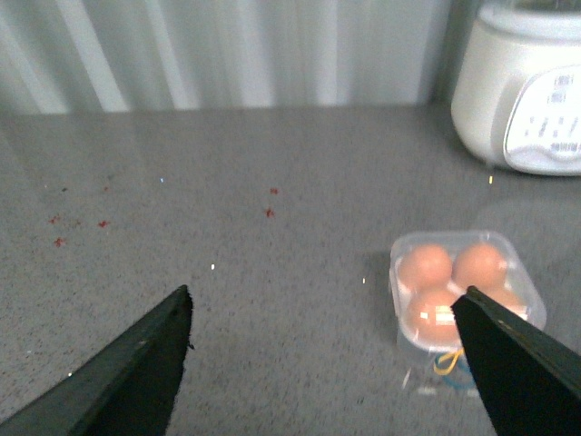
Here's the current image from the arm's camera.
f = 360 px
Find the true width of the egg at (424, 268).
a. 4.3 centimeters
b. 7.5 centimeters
a.
